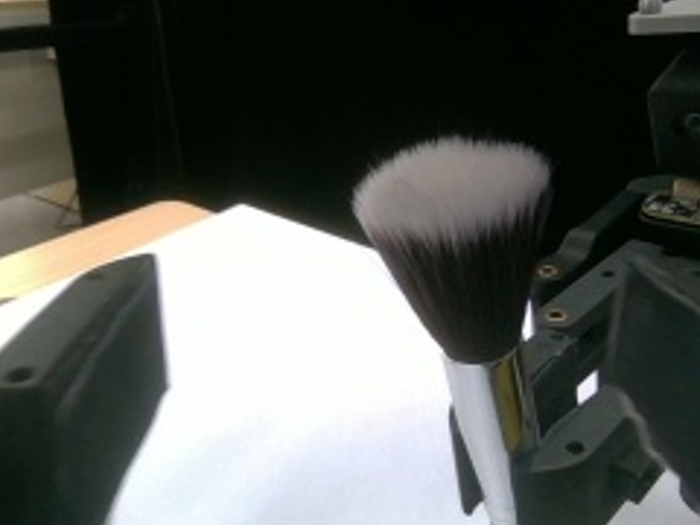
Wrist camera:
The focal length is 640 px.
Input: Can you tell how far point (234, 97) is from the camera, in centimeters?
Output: Approximately 141.6 centimeters.
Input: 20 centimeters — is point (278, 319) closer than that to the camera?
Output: No.
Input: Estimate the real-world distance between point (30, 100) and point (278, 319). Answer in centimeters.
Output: Estimated: 151.6 centimeters.
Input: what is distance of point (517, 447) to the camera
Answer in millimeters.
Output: 115 millimeters.
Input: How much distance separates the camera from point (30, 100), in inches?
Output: About 64.9 inches.
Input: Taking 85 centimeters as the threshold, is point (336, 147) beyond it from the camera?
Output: Yes.
